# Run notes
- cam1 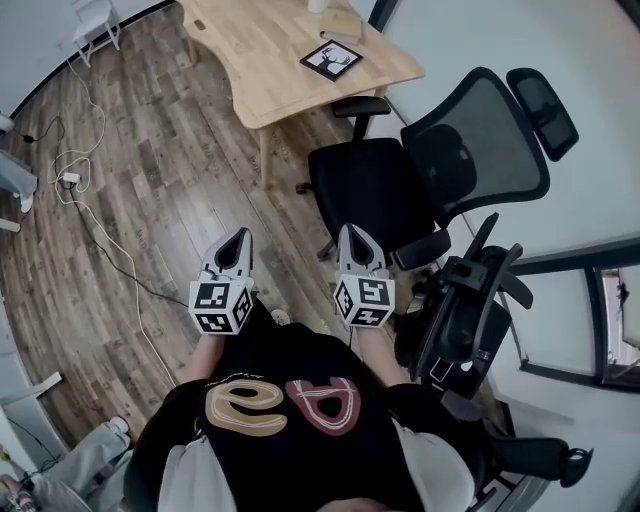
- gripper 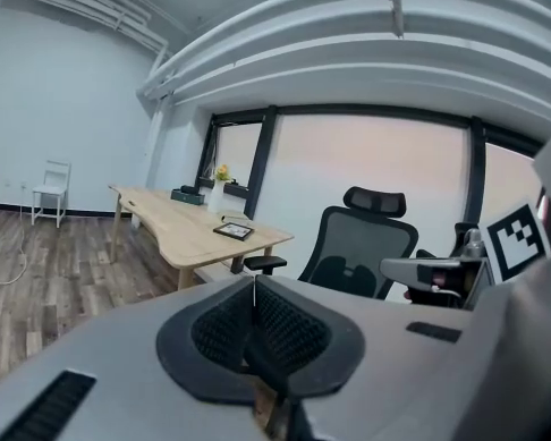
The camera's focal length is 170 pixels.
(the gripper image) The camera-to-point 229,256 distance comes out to 58 cm.
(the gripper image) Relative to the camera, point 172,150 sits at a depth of 185 cm.
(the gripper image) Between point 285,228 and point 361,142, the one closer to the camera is point 361,142.
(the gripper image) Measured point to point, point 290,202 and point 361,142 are 75 cm apart.
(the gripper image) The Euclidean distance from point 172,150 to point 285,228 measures 175 cm.
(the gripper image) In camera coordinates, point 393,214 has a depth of 83 cm.
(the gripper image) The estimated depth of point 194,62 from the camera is 115 cm.
